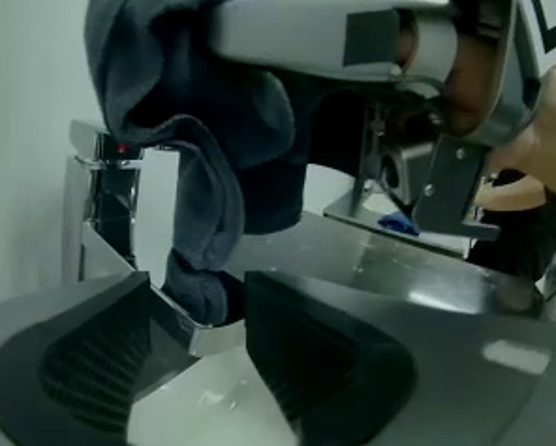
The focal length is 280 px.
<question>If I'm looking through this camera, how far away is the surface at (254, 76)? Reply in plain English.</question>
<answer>Looks like 10.0 centimeters.</answer>
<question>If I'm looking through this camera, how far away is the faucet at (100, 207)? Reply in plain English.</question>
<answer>Looks like 15.2 centimeters.</answer>
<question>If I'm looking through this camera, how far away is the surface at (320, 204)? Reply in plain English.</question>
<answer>Looks like 108.3 centimeters.</answer>
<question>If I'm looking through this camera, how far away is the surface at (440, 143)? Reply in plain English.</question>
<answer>Looks like 12.6 centimeters.</answer>
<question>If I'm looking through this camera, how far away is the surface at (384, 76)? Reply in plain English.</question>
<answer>Looks like 10.0 centimeters.</answer>
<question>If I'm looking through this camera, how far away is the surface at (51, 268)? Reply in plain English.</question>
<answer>Looks like 20.7 centimeters.</answer>
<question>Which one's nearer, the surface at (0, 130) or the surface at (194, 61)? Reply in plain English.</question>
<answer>The nearer one is the surface at (194, 61).</answer>
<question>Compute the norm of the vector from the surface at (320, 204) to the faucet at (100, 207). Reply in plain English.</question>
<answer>Roughly 96.9 centimeters.</answer>
